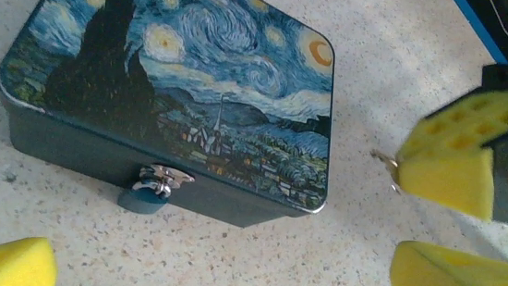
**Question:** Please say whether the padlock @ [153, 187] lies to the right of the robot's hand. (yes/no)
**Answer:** no

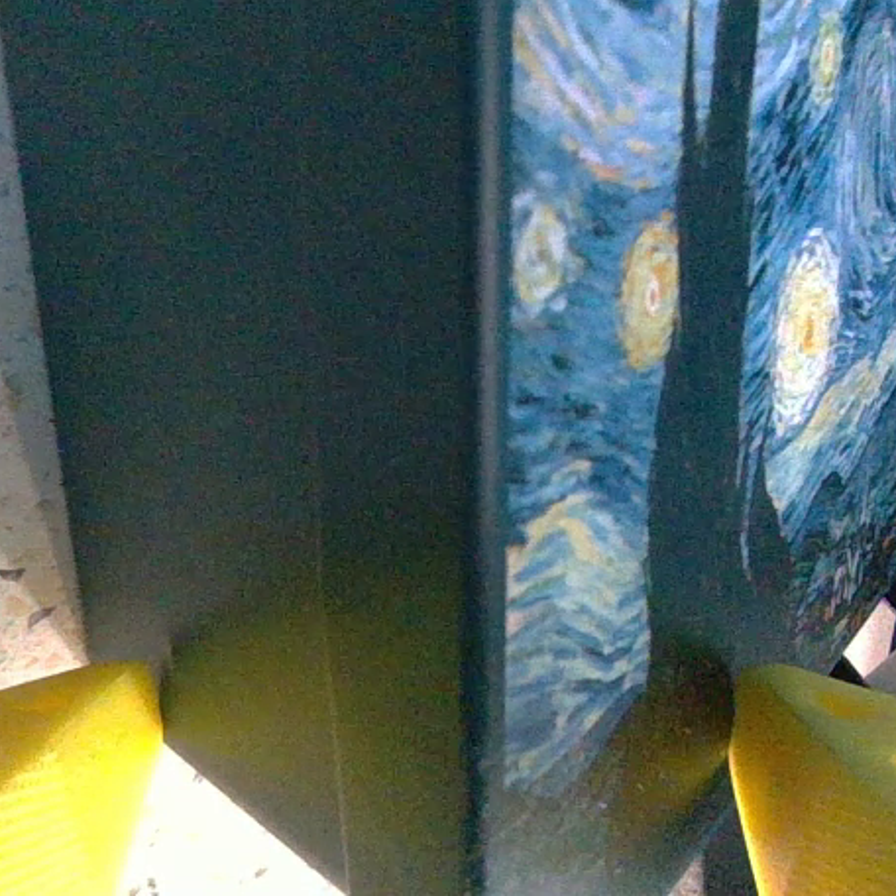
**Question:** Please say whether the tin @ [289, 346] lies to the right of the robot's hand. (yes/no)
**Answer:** no

